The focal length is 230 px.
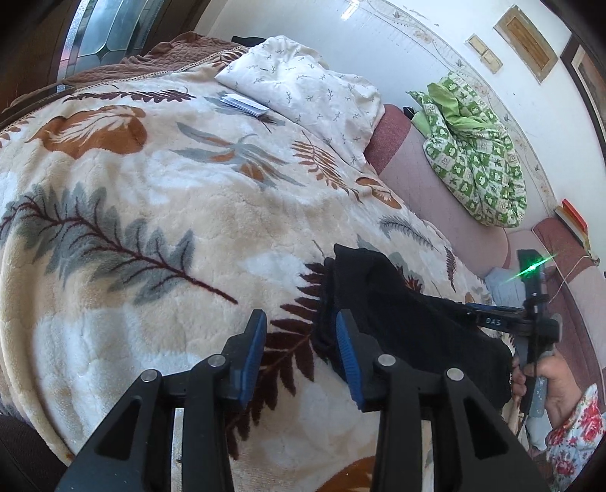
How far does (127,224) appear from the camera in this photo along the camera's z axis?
0.121 meters

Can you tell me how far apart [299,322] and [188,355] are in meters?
0.080

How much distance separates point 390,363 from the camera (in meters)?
0.073

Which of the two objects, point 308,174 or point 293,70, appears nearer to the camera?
point 308,174

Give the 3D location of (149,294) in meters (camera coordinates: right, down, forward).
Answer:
(-0.085, 0.022, 0.109)

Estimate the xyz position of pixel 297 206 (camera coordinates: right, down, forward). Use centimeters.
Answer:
(-0.5, -4.9, 23.7)

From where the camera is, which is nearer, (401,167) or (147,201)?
(147,201)

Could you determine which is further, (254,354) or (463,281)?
(463,281)

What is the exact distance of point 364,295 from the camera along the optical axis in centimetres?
19.3

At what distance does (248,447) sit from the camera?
8.9 centimetres

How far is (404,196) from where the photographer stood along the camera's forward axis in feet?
2.022

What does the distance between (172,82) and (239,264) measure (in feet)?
1.352

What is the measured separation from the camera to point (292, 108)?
413 mm

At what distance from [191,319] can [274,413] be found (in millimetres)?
72

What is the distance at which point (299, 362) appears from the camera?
141mm

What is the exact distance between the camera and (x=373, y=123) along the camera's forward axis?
542mm

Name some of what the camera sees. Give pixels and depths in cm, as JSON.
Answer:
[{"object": "white pillow", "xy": [303, 87], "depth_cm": 41.0}, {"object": "green patterned quilt", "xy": [477, 151], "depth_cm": 47.9}]

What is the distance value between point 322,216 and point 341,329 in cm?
18.2
